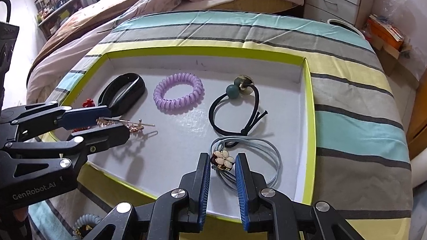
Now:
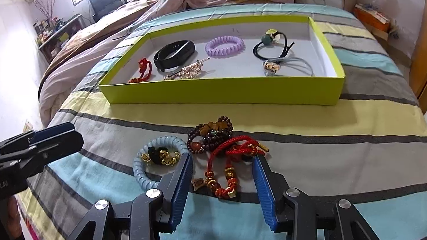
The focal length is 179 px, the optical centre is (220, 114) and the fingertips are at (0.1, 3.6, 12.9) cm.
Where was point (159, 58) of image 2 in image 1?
[104, 100]
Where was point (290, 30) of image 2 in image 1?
[275, 72]
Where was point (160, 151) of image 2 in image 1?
[86, 226]
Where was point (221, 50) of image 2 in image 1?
[168, 102]
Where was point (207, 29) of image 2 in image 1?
[167, 57]
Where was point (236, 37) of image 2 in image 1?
[197, 77]
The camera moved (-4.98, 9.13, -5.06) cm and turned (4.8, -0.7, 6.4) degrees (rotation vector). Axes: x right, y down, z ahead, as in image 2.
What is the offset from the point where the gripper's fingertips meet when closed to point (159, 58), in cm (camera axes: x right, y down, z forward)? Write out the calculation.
Same point in image 1: (104, 100)
Lens distortion: significant, but it mostly cancels in the depth
With the camera's turn undone = (104, 100) rotated by (-4.8, 0.7, -6.4) degrees = (107, 128)
Parallax in y = 128 - 58 = 70 px
Pixels from centre = 128 - 114 = 14 px
Depth = (focal length * move down - pixels from centre * move ahead) / parallax = (179 * 9.13 - 14 * (-5.06)) / 70 = (1634.27 - (-70.84)) / 70 = 1705.11 / 70 = 24.4 cm
Right of the camera: about -9.0 cm
Down from the camera: about -8.2 cm
Offset = (right, down, depth) - fingertips = (-9.0, -8.2, 24.4) - (0.1, 3.6, 12.9) = (-9.1, -11.8, 11.5) cm
Between the fingers? no
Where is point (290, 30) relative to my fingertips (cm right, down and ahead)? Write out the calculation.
Same point in image 1: (275, 72)
Lens distortion: too large to triangulate
Depth by eye: about 23.2 cm
Right of the camera: about 10.4 cm
Down from the camera: about -12.5 cm
Offset = (right, down, depth) - fingertips = (10.4, -12.5, 23.2) - (0.1, 3.6, 12.9) = (10.3, -16.1, 10.3) cm
Between the fingers? no
